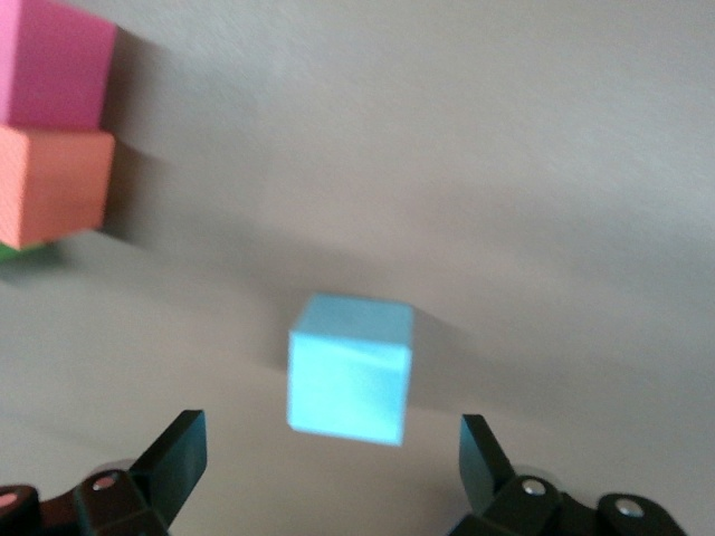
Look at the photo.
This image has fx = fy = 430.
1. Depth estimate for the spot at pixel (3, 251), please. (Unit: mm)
Close to 262 mm.
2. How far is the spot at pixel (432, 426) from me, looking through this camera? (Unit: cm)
29.4 cm.
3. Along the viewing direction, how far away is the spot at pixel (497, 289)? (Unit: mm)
Depth: 259 mm.
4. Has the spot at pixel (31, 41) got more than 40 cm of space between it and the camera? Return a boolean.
false
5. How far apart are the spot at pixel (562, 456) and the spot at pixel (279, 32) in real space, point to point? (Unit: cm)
I get 31.4 cm.
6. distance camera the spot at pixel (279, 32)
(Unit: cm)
Close to 23.0 cm.
